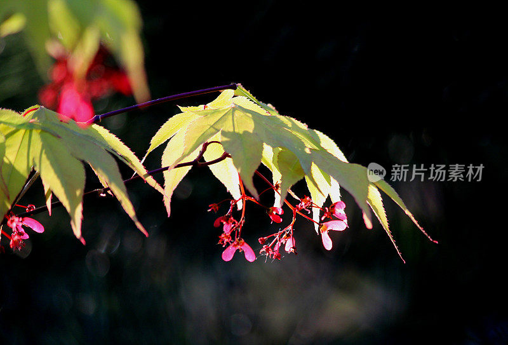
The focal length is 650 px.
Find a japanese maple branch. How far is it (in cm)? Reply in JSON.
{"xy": [134, 178], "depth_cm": 25.4}
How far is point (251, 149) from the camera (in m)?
0.22
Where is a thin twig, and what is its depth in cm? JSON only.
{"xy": [161, 100], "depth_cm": 25.4}
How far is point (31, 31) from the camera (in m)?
0.17
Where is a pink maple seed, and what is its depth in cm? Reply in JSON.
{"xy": [242, 248], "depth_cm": 28.6}
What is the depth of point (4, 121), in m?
0.22
